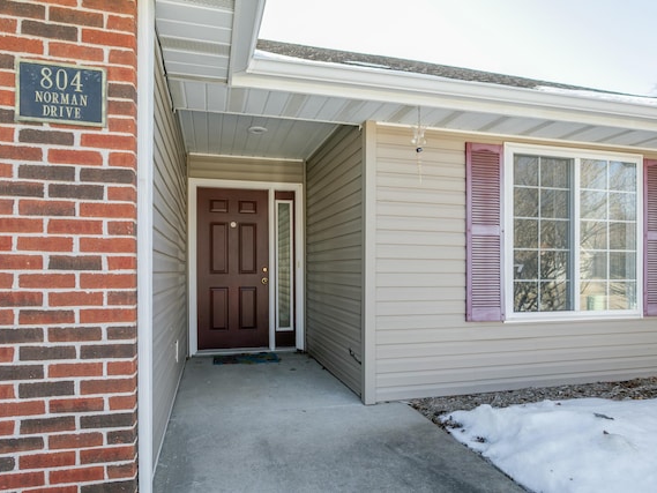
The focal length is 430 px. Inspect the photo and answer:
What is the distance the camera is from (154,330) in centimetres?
216

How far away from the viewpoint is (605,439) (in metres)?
2.37

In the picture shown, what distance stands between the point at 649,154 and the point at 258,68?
12.6 ft

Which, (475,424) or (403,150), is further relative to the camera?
(403,150)

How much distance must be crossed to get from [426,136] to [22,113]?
283 cm

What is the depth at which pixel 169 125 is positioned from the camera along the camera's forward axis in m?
2.93

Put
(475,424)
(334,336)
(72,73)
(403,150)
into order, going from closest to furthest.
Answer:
(72,73), (475,424), (403,150), (334,336)

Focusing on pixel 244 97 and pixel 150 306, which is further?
pixel 244 97

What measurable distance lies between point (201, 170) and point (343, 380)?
9.27ft

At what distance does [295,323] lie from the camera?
522 cm

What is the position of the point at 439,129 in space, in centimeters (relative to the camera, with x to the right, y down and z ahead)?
(92, -97, 359)

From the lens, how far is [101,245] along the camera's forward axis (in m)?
1.65

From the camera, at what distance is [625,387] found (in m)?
3.87

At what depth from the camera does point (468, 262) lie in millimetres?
3632

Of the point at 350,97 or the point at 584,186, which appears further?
the point at 584,186

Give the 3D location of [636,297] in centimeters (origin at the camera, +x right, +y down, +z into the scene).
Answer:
(292, 48, 417)

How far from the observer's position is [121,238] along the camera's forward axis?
5.47 ft

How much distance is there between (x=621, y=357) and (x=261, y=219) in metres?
3.94

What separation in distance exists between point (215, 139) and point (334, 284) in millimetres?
1890

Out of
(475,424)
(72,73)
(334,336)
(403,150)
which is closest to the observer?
(72,73)

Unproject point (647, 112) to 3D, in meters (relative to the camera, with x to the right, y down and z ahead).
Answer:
(2.50, -1.05, 3.44)

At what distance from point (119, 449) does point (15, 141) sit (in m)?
1.25

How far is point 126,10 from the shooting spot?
5.52ft
